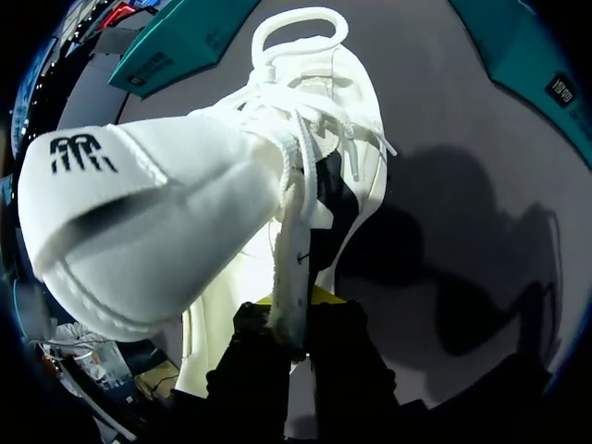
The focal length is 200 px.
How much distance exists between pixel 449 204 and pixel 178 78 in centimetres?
50.2

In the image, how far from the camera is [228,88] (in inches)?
8.93

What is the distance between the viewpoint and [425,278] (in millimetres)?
139

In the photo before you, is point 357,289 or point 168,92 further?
point 168,92

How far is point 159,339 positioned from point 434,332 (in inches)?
19.15

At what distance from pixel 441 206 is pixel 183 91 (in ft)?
1.42

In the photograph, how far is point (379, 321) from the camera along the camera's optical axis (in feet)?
0.49

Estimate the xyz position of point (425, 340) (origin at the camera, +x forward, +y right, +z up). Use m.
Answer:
(0.131, 0.122, -0.125)

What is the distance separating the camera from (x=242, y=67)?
22.1cm

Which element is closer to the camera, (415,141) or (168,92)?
(415,141)

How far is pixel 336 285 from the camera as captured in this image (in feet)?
0.55

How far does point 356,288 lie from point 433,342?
0.11m

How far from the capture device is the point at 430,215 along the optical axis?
0.463 ft

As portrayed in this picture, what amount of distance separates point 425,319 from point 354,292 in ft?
0.26

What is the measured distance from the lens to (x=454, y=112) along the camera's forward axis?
0.13m

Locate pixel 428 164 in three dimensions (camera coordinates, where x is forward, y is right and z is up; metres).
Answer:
(0.142, 0.113, 0.043)

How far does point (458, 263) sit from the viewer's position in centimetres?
12.8

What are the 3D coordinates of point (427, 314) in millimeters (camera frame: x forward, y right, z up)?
(134, 117, -94)

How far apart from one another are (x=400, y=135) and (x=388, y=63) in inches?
3.76

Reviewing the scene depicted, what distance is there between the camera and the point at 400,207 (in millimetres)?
151

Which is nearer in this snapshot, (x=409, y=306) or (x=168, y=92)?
(x=409, y=306)
